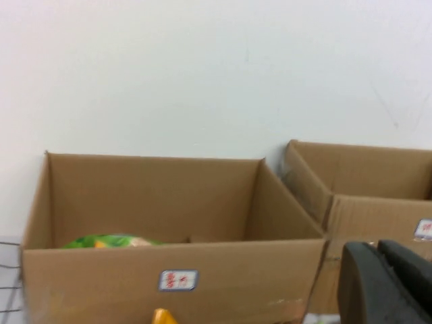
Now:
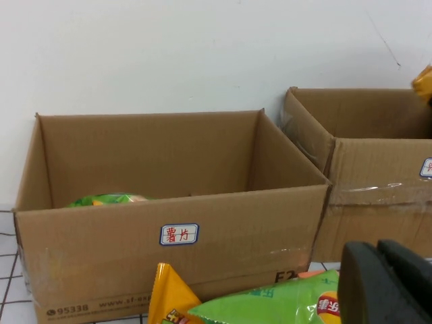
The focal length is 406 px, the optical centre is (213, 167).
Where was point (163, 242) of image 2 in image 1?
[161, 287]
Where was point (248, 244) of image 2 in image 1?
[244, 294]
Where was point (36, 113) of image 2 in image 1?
[46, 151]
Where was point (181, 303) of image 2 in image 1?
out of view
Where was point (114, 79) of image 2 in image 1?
[124, 123]
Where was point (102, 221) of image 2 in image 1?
[105, 263]
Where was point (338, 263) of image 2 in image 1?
[333, 316]
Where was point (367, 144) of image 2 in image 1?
[364, 201]
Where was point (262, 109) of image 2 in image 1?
[264, 159]
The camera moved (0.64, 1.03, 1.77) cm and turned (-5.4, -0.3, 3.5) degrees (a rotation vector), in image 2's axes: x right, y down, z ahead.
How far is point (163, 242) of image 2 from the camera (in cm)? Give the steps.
Match in image 1: (161, 287)
Lens distortion: small
Corrected for the turn = (161, 287) rotated by (5.4, 0.3, -3.5) degrees = (170, 249)
Shift in x = 170 − 163 = 7 px, too small to triangulate
Depth by eye ≈ 40.2 cm
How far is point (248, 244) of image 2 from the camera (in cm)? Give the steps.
Match in image 1: (244, 294)
Lens distortion: small
Corrected for the turn = (244, 294) rotated by (5.4, 0.3, -3.5) degrees = (252, 251)
Shift in y = 251 − 244 = 7 px, too small to triangulate
Depth by eye ≈ 43.9 cm
